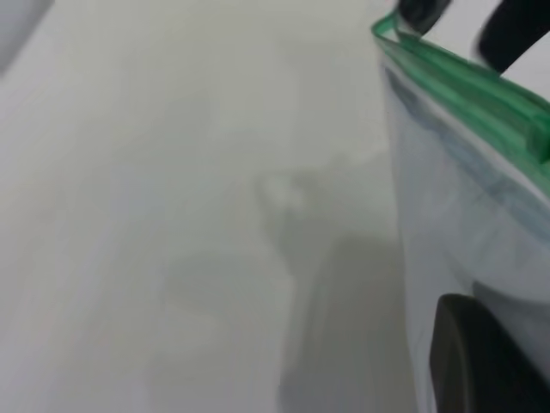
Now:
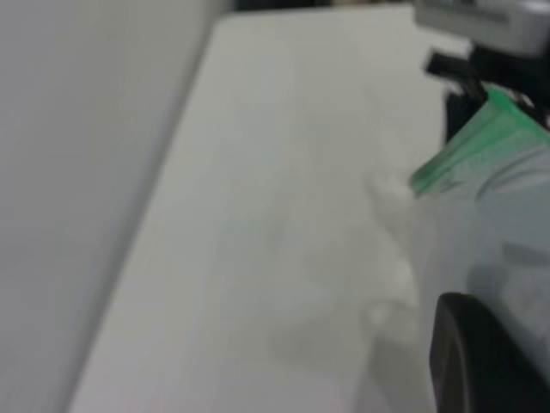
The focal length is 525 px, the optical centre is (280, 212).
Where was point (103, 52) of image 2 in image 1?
out of view
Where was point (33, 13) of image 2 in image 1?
out of view
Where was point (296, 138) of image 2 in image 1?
[174, 76]
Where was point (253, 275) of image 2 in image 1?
[95, 217]
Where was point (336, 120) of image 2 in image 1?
[222, 64]
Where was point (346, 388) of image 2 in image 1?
[193, 354]
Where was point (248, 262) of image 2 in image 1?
[92, 201]
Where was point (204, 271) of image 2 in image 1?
[32, 205]
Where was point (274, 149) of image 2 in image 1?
[145, 83]
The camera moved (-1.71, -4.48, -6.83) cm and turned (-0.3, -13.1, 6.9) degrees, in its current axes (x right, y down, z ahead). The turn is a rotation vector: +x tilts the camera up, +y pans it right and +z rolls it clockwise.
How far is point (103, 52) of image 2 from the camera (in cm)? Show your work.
In image 1: out of view, so can't triangulate
Estimated depth ~ 52.8 cm
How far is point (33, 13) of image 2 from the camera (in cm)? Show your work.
In image 1: out of view, so can't triangulate
Estimated depth ~ 44.0 cm
